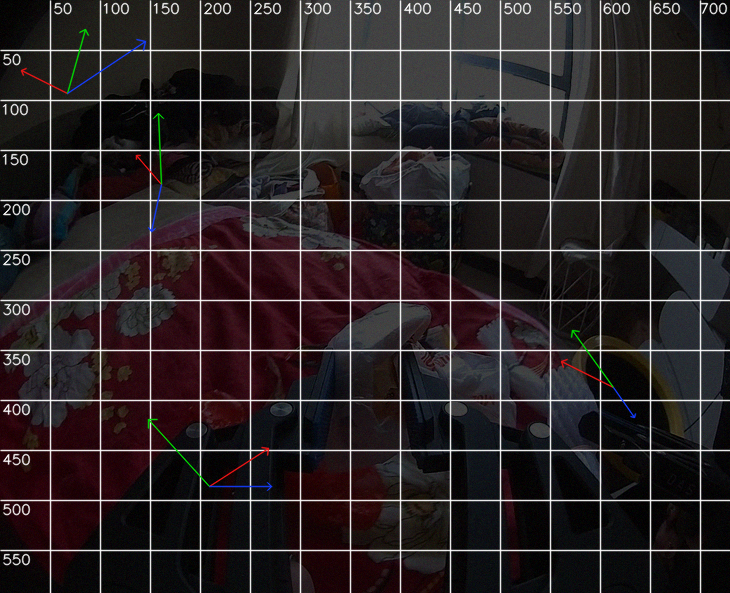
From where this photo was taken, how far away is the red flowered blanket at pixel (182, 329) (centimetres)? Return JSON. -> {"answer_cm": 29.8}
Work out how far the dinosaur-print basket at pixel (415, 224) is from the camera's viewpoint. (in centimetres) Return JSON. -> {"answer_cm": 118.0}
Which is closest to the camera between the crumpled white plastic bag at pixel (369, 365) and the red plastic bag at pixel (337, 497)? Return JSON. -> {"answer": "crumpled white plastic bag"}
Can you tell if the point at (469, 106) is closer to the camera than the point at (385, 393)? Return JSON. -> {"answer": false}
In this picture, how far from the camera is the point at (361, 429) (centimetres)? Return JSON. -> {"answer_cm": 9.6}
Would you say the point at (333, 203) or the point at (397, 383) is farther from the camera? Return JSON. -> {"answer": "point at (333, 203)"}
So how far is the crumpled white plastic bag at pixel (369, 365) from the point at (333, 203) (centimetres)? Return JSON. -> {"answer_cm": 159.0}
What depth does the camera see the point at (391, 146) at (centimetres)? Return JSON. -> {"answer_cm": 152.7}
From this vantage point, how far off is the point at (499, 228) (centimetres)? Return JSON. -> {"answer_cm": 140.6}
